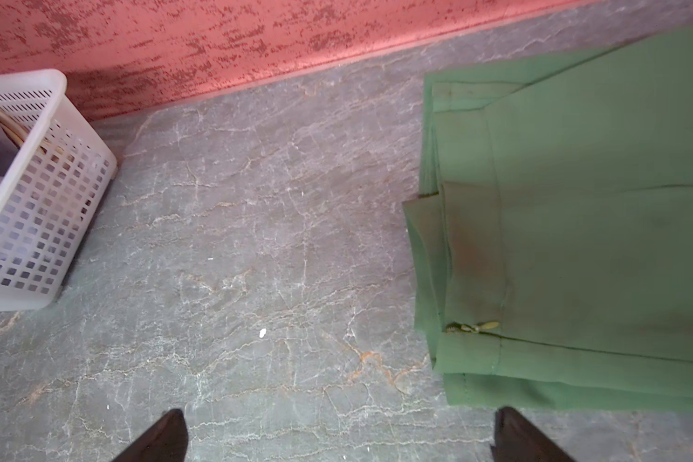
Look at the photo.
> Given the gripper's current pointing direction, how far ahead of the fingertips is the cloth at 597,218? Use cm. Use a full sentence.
Only counting the approach direction, the cloth at 597,218 is forward of the fingertip plane by 12.5 centimeters.
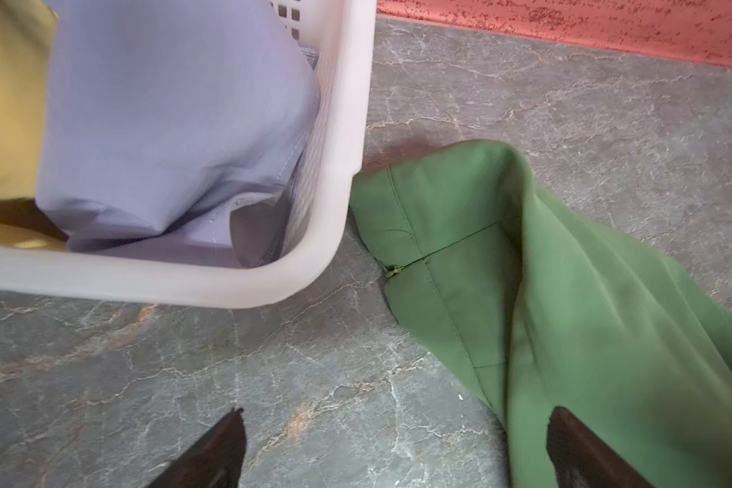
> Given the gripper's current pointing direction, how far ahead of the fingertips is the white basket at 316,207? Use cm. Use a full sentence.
Only counting the approach direction, the white basket at 316,207 is forward of the fingertip plane by 6.5 centimeters.
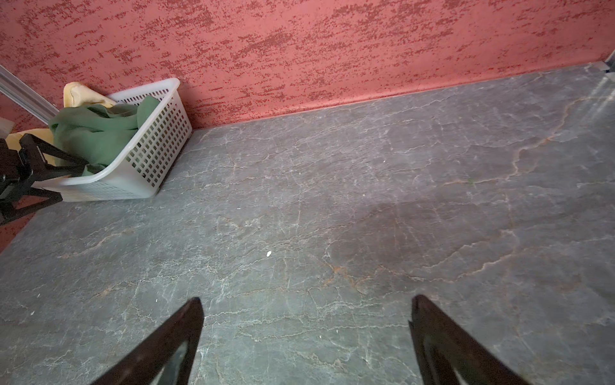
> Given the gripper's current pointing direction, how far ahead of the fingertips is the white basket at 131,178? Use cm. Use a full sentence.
Only counting the approach direction, the white basket at 131,178 is forward of the fingertip plane by 26.4 centimeters.
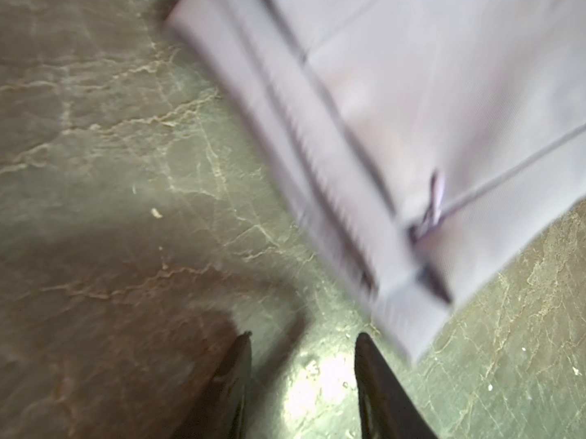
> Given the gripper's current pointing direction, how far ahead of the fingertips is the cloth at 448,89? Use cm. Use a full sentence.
Only counting the approach direction, the cloth at 448,89 is forward of the fingertip plane by 4.5 centimeters.
